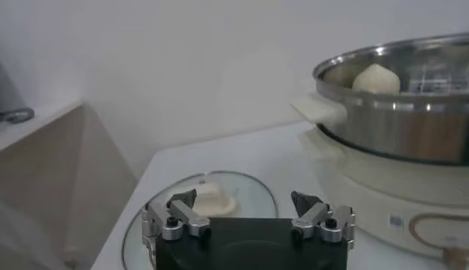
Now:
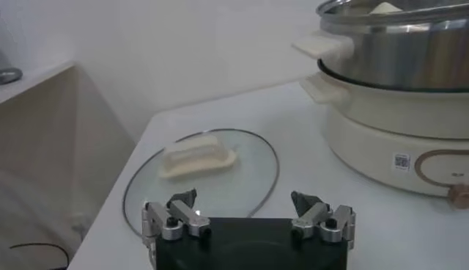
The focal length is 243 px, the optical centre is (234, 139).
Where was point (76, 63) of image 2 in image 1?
[85, 102]
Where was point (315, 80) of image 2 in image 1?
[312, 136]
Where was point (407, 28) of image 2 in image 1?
[394, 105]
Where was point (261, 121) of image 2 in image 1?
[261, 164]
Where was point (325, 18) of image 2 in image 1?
[319, 84]
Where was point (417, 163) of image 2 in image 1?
[411, 223]
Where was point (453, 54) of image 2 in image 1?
[436, 132]
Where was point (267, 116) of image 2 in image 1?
[266, 159]
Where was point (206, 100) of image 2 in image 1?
[208, 139]
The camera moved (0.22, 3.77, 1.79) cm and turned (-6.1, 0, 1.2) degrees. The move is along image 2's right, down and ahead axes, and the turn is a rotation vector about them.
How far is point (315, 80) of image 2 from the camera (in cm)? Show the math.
Same point in image 1: (312, 136)
Lens distortion: small
Without the rotation = (312, 136) rotated by (6.1, 0, -1.2) degrees = (312, 108)
Disparity in y = 108 - 80 = 28 px
Pixels from centre = 108 - 139 = -31 px
Depth = (focal length * move down - pixels from centre * move ahead) / disparity = (243 * 3.77 - (-31) * 1.79) / 28 = (916.11 - (-55.49)) / 28 = 971.6 / 28 = 34.7 cm
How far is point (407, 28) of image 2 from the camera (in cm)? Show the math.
Same point in image 1: (394, 105)
Lens distortion: small
Without the rotation = (394, 105) rotated by (6.1, 0, -1.2) degrees = (396, 75)
Disparity in y = 75 - 28 = 47 px
Pixels from centre = 75 - 139 = -64 px
Depth = (focal length * move down - pixels from centre * move ahead) / disparity = (243 * 3.77 - (-64) * 1.79) / 47 = (916.11 - (-114.56)) / 47 = 1030.67 / 47 = 21.9 cm
